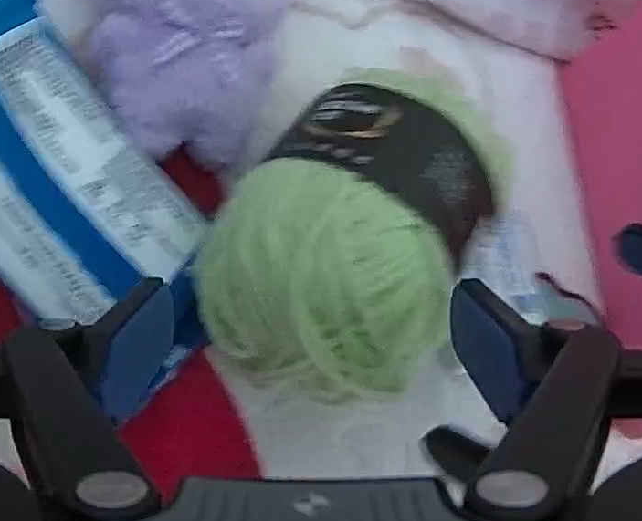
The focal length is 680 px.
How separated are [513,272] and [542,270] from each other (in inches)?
1.27

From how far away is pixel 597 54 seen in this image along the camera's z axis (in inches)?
12.86

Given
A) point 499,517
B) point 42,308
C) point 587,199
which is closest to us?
point 499,517

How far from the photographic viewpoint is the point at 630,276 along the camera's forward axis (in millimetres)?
306

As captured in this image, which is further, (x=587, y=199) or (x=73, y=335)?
(x=587, y=199)

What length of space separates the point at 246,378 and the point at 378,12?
0.572ft

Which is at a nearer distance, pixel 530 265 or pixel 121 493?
pixel 121 493

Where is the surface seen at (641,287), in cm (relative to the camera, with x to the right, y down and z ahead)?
(15.1, 1.8, 29.9)

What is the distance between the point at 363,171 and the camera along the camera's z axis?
0.185 m

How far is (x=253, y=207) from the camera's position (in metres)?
0.179

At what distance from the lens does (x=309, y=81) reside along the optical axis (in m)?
0.266

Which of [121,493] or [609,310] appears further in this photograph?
[609,310]

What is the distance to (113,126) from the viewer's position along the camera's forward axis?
0.665 ft

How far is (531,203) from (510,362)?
218 millimetres

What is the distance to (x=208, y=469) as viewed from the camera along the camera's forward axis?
0.677 ft

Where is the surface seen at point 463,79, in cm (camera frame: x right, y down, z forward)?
(6.8, -8.4, 31.0)

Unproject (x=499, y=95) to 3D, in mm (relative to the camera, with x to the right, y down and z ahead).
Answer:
(88, -79, 321)

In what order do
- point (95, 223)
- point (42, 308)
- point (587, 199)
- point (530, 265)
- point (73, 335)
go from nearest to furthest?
point (73, 335) → point (42, 308) → point (95, 223) → point (530, 265) → point (587, 199)

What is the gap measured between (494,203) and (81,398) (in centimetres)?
16.4

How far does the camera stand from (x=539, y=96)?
0.338 m

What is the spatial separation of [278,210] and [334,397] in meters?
0.053

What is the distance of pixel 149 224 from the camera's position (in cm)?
20.4
